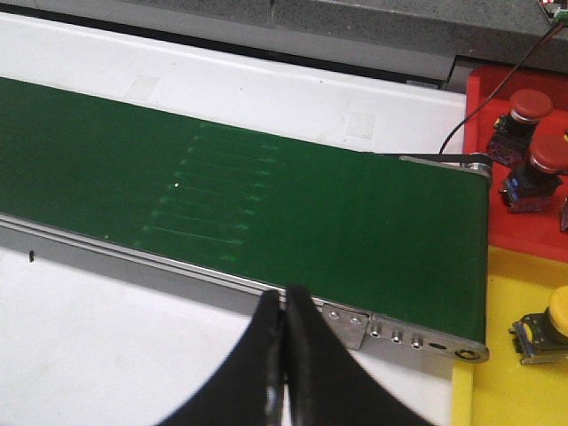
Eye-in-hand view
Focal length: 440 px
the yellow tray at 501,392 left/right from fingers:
0.164 meters to the right
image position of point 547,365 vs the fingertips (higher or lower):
lower
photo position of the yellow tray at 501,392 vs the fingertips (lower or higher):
lower
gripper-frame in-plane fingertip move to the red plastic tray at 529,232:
0.230 meters to the right and 0.103 meters down
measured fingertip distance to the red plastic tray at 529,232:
0.381 meters
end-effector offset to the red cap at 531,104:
0.229 meters to the right, 0.012 meters up and 0.324 meters forward
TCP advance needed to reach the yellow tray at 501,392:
0.168 meters
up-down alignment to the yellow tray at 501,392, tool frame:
0.183 meters down
